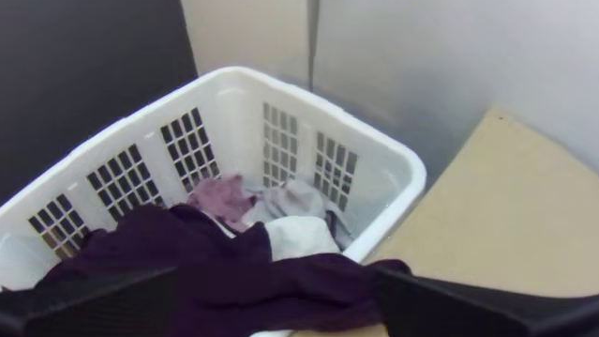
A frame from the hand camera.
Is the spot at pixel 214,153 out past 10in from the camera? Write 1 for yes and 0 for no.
1
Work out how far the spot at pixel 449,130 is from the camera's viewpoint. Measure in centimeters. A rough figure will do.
55cm
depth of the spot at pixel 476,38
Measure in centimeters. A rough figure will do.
43cm
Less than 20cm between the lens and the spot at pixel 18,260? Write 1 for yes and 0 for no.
0
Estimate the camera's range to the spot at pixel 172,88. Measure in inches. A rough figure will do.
43in
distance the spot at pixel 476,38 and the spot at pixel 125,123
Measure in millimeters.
574mm
